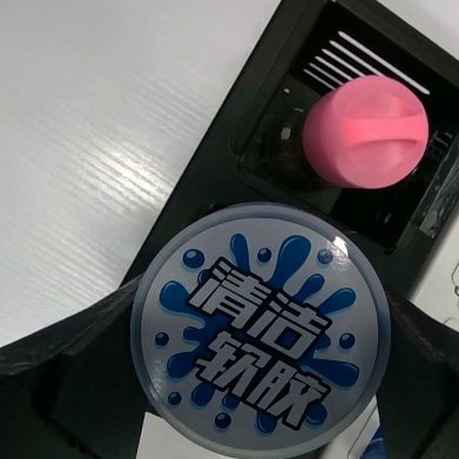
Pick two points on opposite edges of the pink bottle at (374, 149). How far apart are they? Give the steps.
True size ≈ 4.1 cm
Opposite edges: (339, 87), (394, 183)
Size in the image = sqrt((394 - 339)^2 + (183 - 87)^2) = 111 px
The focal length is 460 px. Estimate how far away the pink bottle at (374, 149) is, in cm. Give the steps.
Distance from the camera = focal length * true size / size in the image = 460 * 4.1 / 111 = 17.0 cm
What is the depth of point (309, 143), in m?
0.180
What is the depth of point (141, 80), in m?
0.290
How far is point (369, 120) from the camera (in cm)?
16.1
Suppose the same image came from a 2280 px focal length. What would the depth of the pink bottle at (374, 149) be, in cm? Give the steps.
Distance from the camera = focal length * true size / size in the image = 2280 * 4.1 / 111 = 84.2 cm
